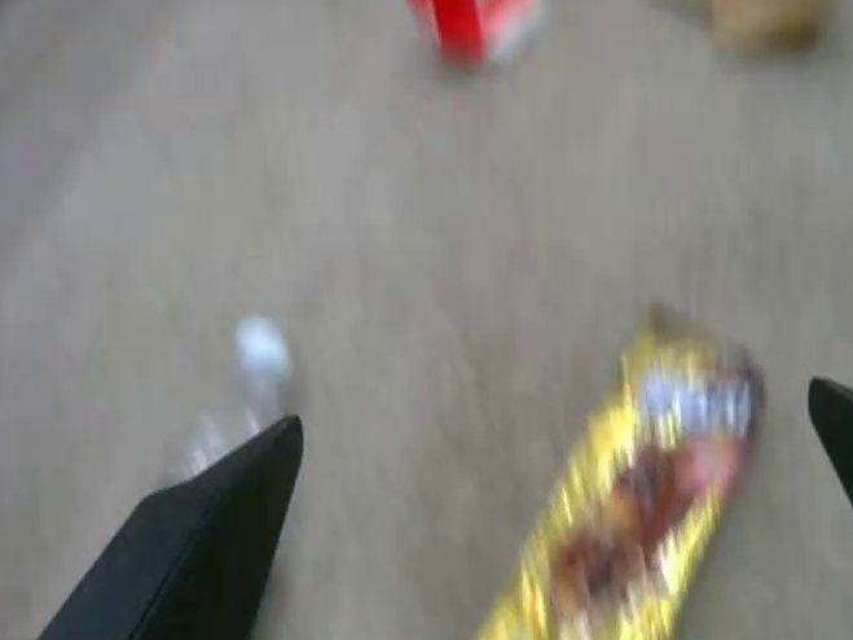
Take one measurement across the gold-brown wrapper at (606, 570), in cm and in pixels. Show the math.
Physical size: about 7.1 cm
Edges: (534, 531), (679, 609)
Size in pixels = sqrt((679 - 534)^2 + (609 - 531)^2) = 165 px
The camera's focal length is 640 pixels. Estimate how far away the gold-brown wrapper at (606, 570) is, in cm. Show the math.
Depth = focal length * physical size / size in pixels = 640 * 7.1 / 165 = 27.5 cm
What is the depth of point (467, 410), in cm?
36.6
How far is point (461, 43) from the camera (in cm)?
50.9
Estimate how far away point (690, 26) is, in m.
0.490
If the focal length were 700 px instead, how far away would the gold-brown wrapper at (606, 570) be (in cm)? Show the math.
Depth = focal length * physical size / size in pixels = 700 * 7.1 / 165 = 30.1 cm
